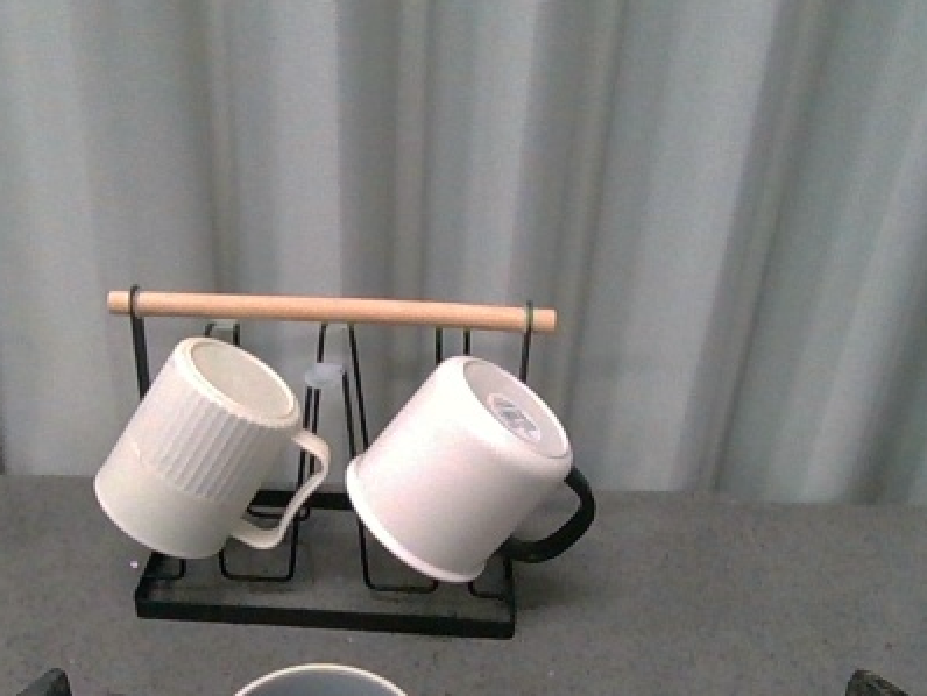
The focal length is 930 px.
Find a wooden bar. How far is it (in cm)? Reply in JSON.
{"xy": [203, 306], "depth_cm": 52.2}
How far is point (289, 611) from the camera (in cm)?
54.4
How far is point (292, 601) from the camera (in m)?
0.566
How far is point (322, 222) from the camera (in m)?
0.601
